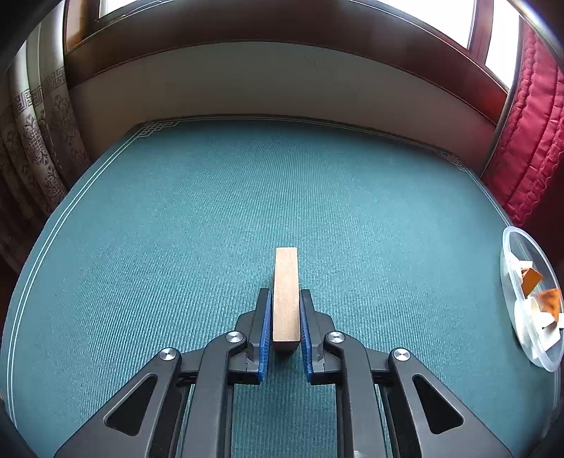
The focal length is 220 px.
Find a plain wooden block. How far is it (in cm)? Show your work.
Pixel: (286, 288)
Endpoints: (273, 300), (298, 299)
Size in the image = √((298 − 273)² + (300 − 299)²) = 25 px
Physical size ≈ 1.3 cm
Depth = focal length × physical size ÷ size in the image = 220 × 1.3 ÷ 25 = 11.4 cm
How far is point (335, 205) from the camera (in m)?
0.210
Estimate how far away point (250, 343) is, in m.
0.076
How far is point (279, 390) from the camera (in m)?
0.103
